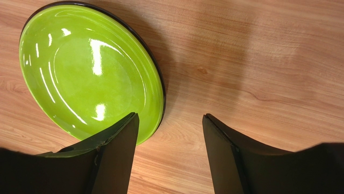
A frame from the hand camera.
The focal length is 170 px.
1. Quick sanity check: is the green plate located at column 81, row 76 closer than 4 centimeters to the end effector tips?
No
